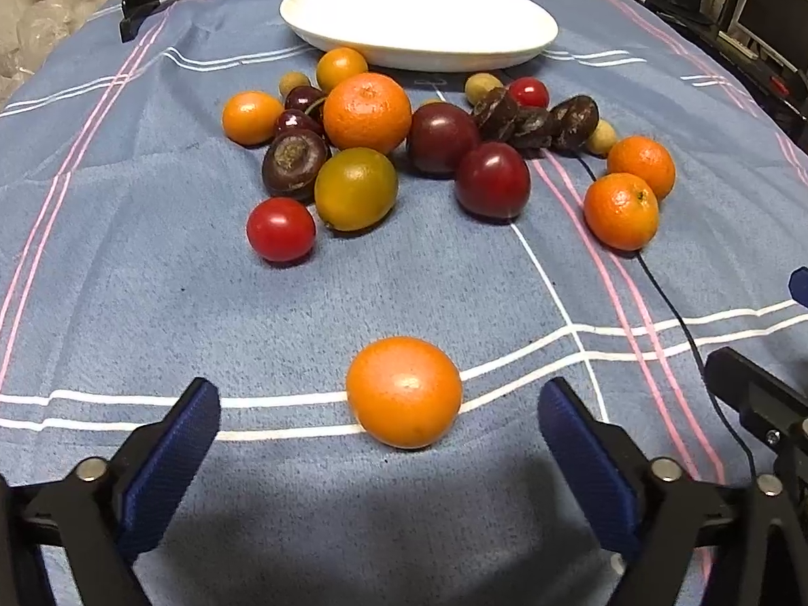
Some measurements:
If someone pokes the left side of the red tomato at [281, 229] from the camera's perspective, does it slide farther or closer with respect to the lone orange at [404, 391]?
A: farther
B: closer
B
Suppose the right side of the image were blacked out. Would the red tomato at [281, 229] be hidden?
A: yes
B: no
B
